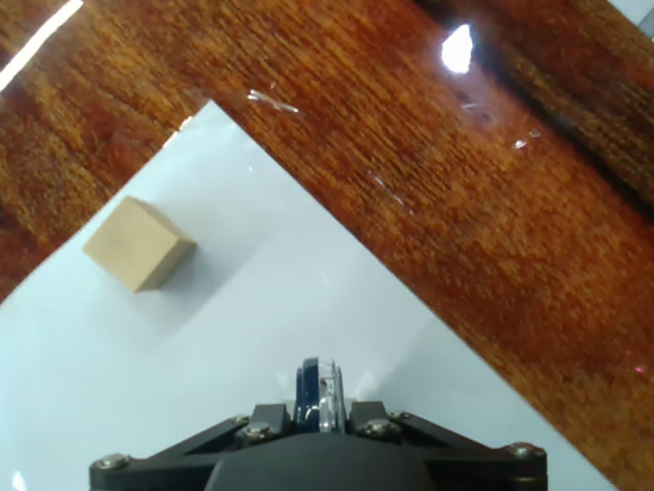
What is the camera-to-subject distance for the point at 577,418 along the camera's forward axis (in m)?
0.29

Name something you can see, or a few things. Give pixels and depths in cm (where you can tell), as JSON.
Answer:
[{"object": "blue-black teardrop correction tape", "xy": [319, 388]}, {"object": "plain white rectangular paper", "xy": [228, 369], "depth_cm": 29.4}]

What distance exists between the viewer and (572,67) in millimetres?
294

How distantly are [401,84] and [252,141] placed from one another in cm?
7.6

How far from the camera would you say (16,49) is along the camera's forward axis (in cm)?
30.6

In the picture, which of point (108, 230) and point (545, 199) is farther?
point (545, 199)

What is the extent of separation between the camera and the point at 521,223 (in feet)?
0.96

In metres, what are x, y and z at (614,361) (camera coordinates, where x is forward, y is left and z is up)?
(0.286, -0.130, -0.052)

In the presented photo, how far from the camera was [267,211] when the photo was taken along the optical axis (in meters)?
0.30

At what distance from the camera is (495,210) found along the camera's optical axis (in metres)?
0.29

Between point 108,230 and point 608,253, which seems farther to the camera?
point 608,253

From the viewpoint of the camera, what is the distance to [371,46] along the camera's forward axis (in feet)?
0.98

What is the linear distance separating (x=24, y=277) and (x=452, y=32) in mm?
233

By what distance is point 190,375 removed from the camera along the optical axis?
0.29m

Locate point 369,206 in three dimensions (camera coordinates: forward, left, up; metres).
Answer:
(0.295, -0.020, 0.018)

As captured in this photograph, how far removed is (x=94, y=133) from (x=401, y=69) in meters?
0.15

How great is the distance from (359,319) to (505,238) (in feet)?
0.25
